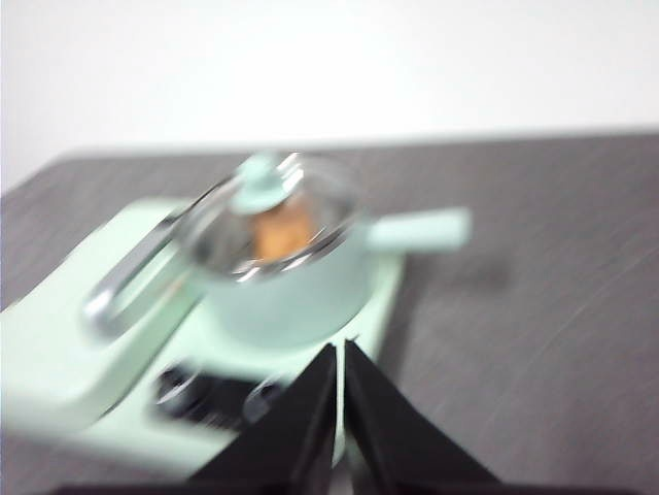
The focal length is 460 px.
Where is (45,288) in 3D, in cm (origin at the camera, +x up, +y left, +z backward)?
(-4.2, 29.0, -46.4)

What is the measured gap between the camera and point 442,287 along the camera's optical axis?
19.06 inches

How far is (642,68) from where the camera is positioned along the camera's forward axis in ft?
1.96

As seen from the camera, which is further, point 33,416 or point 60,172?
point 60,172

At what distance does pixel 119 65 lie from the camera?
0.84 m

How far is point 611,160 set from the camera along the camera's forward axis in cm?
60.7

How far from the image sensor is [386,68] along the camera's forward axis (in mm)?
700

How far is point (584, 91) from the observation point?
0.64 metres

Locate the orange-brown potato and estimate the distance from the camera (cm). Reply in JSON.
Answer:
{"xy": [283, 232], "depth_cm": 37.9}

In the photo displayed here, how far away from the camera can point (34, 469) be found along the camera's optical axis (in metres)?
0.40

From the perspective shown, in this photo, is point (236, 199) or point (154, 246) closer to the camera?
point (236, 199)

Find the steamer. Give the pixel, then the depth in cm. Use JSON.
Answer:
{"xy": [293, 293], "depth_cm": 34.7}

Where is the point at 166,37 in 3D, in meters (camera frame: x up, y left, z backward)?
(0.349, 0.288, -0.782)

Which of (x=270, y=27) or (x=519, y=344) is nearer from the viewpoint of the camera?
(x=519, y=344)

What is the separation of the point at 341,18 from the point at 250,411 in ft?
1.86

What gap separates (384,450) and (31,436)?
484mm

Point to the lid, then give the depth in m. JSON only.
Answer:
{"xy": [270, 211], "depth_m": 0.381}

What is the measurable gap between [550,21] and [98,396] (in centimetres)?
65.4

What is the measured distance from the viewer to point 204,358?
39.2cm

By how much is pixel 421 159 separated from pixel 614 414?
0.45 metres
